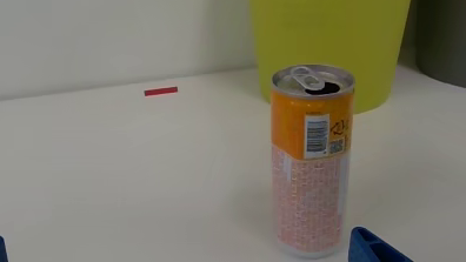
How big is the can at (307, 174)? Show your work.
Physical span ≈ 13.5 cm
Edges: (302, 253), (314, 65)
Apparent span = √((314 - 302)² + (253 - 65)²) = 188 px
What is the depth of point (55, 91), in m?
0.674
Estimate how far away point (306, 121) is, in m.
0.283
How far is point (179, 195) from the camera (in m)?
0.424
